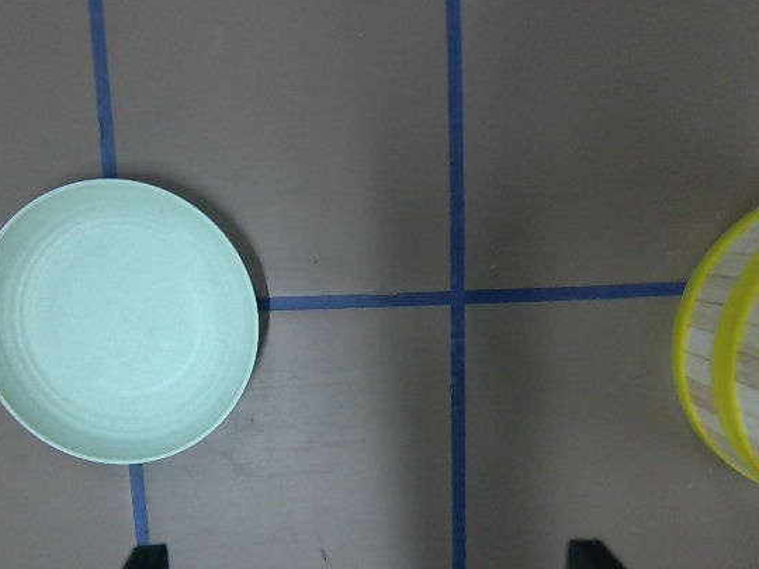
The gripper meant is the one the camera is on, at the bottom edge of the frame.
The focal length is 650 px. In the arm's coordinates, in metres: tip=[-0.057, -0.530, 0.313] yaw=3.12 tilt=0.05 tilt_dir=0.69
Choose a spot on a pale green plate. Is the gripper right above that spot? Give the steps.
Pale green plate: at (117, 318)
Spot straight below the gripper: (346, 342)
Offset right in the image: about -0.166 m
Offset up in the image: about 0.019 m
Image right, in the arm's axes = (cos(yaw), sin(yaw)) = (cos(3.12), sin(3.12)) = (-1.000, 0.022)
Image up, in the arm's axes = (-sin(yaw), cos(yaw)) = (-0.022, -1.000)
Move = offset right * image right + offset up * image up = -0.166 * (-1.000, 0.022) + 0.019 * (-0.022, -1.000) = (0.166, -0.023) m
Goal = tip + move = (-0.057, -0.530) + (0.166, -0.023) = (0.109, -0.553) m
Length of the move = sqrt(0.166^2 + (-0.023)^2) = 0.168 m
Lined up (within 0.02 m)? 0.168 >= 0.02, so no
